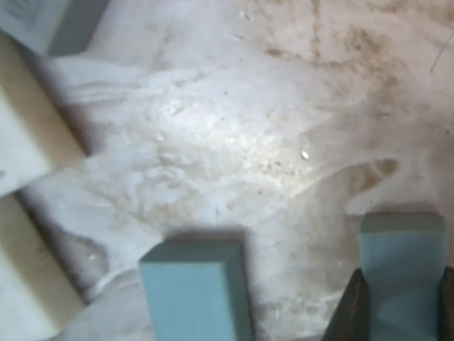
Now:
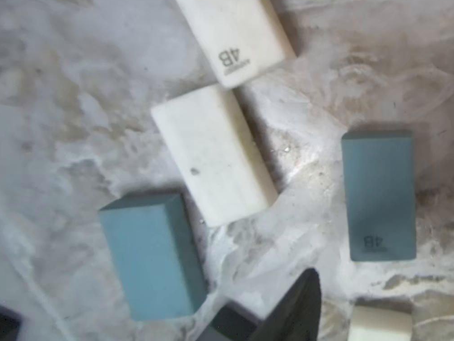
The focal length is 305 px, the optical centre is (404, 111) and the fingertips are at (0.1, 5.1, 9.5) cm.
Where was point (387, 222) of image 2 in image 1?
out of view
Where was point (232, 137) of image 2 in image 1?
out of view
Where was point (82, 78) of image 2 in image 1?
out of view
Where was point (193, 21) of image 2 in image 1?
out of view
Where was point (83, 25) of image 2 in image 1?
out of view
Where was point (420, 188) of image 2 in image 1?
[257, 302]
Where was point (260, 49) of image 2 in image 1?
[16, 159]
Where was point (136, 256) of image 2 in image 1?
out of view
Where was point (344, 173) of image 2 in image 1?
[145, 298]
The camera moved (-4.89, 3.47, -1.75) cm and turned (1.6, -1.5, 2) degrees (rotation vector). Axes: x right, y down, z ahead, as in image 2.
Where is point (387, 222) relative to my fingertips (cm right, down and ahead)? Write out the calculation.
Match in image 1: out of view, so can't triangulate
Estimated depth ≈ 10.7 cm
Right of the camera ≈ -0.6 cm
Down from the camera ≈ 3.6 cm
From the fingertips = (right, down, depth) − fingertips = (-0.6, 3.6, 10.7) − (0.1, 5.1, 9.5) = (-0.7, -1.5, 1.2) cm
Is that point where the fingertips would close? no
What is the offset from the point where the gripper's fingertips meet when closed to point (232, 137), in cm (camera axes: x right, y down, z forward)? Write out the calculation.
Match in image 1: out of view, so can't triangulate
Estimated depth ≈ 10.1 cm
Right of the camera = (x − centre x) × depth ÷ focal length = (232 − 404) × 10.1 ÷ 305 = -5.7 cm
Down from the camera = (y − centre y) × depth ÷ focal length = (137 − 111) × 10.1 ÷ 305 = 0.9 cm
From the fingertips = (right, down, depth) − fingertips = (-5.7, 0.9, 10.1) − (0.1, 5.1, 9.5) = (-5.8, -4.2, 0.6) cm
Is that point where the fingertips would close? no
